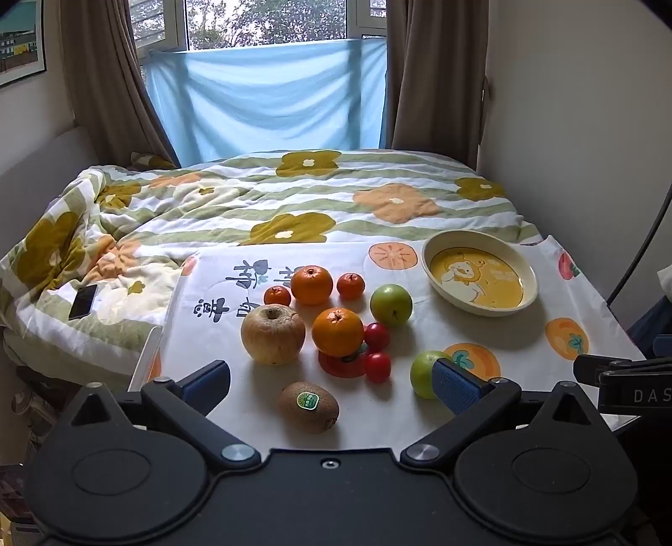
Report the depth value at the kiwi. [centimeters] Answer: 28.9 cm.
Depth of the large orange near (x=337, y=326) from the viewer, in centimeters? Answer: 35.2 cm.
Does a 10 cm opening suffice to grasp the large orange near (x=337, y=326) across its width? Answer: Yes.
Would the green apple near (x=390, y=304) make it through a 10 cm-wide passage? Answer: Yes.
